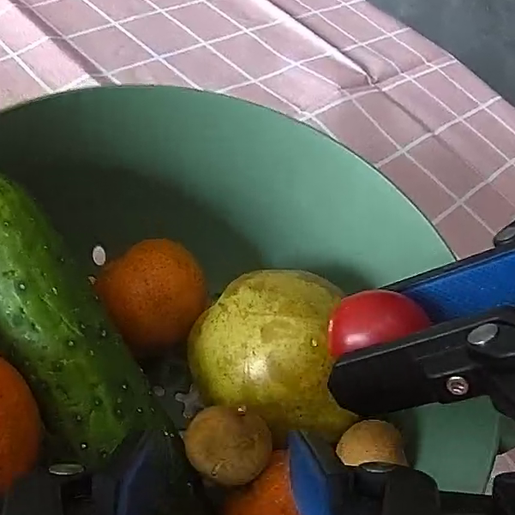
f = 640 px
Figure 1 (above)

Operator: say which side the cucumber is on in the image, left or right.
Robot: left
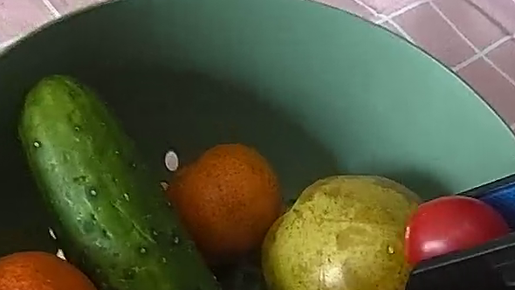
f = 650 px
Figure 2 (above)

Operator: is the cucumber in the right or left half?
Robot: left
